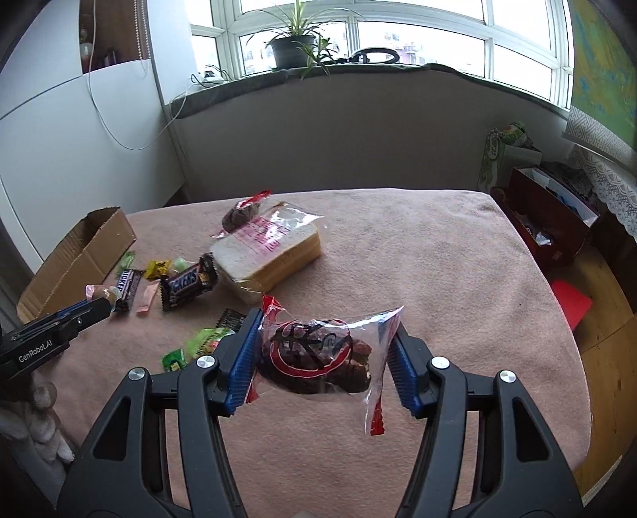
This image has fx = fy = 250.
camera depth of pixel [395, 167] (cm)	74.4
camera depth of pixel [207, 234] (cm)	31.0
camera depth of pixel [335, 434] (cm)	13.0
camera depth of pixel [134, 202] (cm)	55.8
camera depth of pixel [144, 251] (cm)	30.3
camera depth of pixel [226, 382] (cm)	6.6
